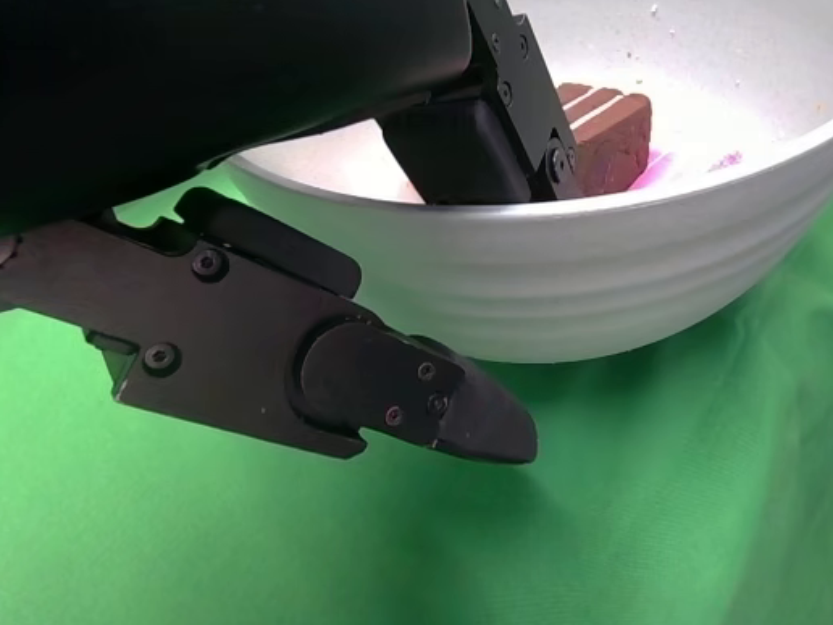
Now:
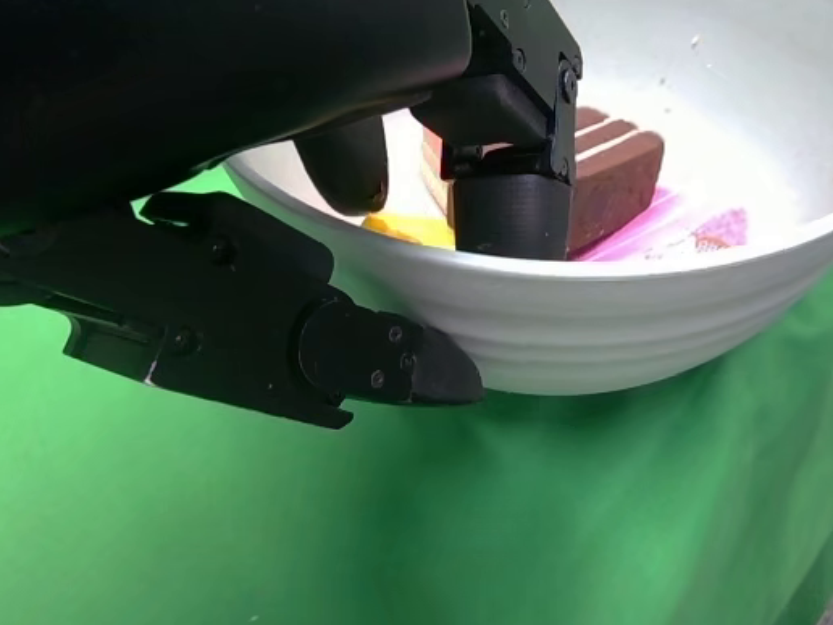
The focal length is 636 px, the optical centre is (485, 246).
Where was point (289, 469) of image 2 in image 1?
[310, 486]
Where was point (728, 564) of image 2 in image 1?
[786, 560]
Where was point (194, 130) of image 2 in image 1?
on the gripper
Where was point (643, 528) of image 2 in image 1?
[687, 518]
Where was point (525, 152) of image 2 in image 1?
moved
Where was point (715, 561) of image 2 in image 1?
[771, 553]
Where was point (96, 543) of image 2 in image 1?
[113, 577]
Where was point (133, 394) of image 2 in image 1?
[148, 425]
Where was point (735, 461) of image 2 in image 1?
[779, 442]
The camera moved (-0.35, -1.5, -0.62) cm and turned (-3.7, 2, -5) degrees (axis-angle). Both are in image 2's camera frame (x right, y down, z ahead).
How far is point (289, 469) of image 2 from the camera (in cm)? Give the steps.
In image 1: (310, 486)
Lens distortion: small
Without the rotation = (310, 486) rotated by (3.7, -2, 5) degrees = (272, 426)
Shift in y = 426 - 469 = -43 px
Pixels from centre = 426 - 246 = 180 px
Depth = (focal length * move down - pixels from centre * move ahead) / shift = (636 * (-1.5) - 180 * (-0.62)) / (-43) = (-954 - (-111.6)) / (-43) = -842.4 / (-43) = 19.6 cm
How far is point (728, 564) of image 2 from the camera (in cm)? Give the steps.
In image 1: (786, 560)
Lens distortion: small
Without the rotation = (786, 560) rotated by (3.7, -2, 5) degrees = (726, 529)
Shift in y = 529 - 564 = -35 px
Pixels from centre = 529 - 246 = 283 px
Depth = (focal length * move down - pixels from centre * move ahead) / shift = (636 * (-1.5) - 283 * (-0.62)) / (-35) = (-954 - (-175.46)) / (-35) = -778.54 / (-35) = 22.2 cm
